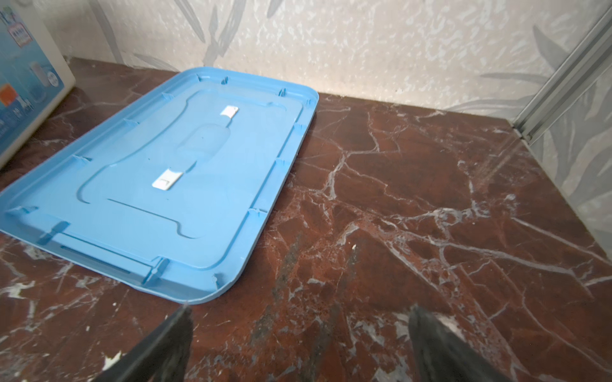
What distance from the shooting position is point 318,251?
20.0cm

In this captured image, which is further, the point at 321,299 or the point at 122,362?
the point at 321,299

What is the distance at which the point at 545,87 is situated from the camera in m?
0.35

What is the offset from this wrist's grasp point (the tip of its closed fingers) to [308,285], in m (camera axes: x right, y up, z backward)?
(0.010, -0.023, -0.087)

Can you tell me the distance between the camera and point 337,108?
0.36 metres

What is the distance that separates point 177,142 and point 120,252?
14.2 cm

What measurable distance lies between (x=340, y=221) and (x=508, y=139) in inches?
12.08

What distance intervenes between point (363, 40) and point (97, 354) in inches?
18.61

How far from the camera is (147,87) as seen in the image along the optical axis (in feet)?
1.23

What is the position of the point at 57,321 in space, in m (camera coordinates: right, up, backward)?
(-0.177, -0.088, -0.158)

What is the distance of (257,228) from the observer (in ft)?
0.68

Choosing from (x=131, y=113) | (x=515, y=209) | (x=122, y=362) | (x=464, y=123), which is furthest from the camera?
(x=464, y=123)

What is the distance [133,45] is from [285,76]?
0.32 metres

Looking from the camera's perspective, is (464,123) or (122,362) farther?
(464,123)

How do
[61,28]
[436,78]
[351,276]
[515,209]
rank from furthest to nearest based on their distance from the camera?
[61,28]
[436,78]
[515,209]
[351,276]

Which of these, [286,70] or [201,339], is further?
[286,70]

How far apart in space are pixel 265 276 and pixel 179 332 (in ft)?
0.34

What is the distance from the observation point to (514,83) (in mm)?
360

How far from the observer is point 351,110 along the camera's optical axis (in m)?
0.35

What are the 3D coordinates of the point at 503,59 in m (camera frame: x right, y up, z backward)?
(0.326, 0.199, -0.342)

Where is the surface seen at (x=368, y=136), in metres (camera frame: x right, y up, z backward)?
(0.102, 0.076, -0.312)

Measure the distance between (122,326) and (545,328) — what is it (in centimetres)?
32.2

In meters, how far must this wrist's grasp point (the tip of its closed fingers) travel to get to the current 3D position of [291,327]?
0.08

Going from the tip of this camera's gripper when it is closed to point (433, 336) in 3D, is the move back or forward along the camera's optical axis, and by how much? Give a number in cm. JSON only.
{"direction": "back", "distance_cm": 1.8}

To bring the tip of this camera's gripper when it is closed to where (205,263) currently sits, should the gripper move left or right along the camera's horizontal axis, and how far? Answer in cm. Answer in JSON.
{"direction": "left", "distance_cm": 7.7}

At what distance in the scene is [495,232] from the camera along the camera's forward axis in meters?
0.22

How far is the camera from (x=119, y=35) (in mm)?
432
